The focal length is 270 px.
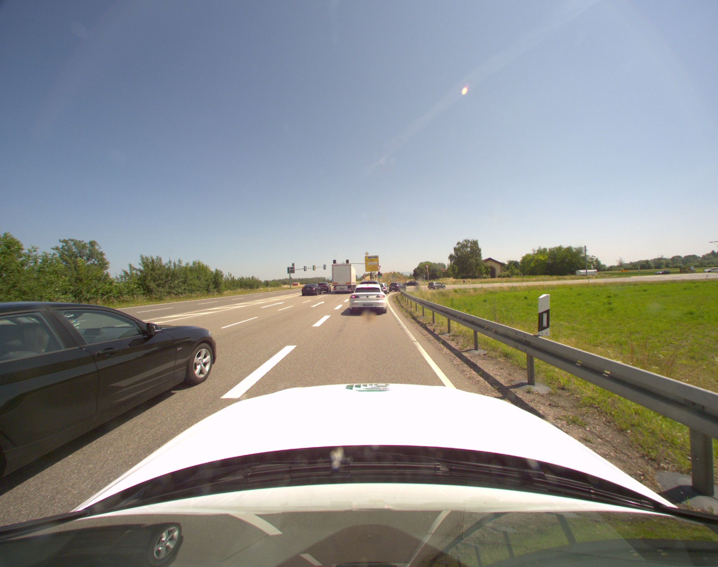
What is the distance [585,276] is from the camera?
78.1m

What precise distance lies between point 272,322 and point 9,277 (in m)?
21.0

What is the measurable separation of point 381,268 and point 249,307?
3385cm

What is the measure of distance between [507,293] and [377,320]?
42.3 meters

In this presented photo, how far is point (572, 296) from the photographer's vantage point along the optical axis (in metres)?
35.9

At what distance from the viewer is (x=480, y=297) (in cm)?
4242

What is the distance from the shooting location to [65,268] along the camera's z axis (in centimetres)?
2142

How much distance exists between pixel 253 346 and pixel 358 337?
8.96 feet

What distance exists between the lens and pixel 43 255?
17875 millimetres

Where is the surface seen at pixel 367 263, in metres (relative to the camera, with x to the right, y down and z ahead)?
(0.59, -3.49, 52.26)

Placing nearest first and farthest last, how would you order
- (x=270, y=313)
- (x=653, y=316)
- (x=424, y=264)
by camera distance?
(x=270, y=313) → (x=653, y=316) → (x=424, y=264)

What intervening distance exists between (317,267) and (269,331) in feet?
221

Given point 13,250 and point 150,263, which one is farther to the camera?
point 150,263

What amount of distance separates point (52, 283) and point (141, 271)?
7307 millimetres

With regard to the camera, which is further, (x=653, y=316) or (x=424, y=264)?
(x=424, y=264)

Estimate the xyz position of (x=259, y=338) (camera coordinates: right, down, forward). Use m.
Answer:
(-2.98, 1.58, 7.62)

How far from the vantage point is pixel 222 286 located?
39667 mm

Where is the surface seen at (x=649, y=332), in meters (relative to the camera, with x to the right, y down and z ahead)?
(15.98, 2.77, 15.05)

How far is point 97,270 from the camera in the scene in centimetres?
2273

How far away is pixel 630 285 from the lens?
2049 inches

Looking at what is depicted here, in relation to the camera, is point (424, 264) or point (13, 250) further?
point (424, 264)

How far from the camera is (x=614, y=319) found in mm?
19249

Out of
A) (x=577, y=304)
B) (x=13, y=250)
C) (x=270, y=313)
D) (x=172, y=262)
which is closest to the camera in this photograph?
(x=270, y=313)
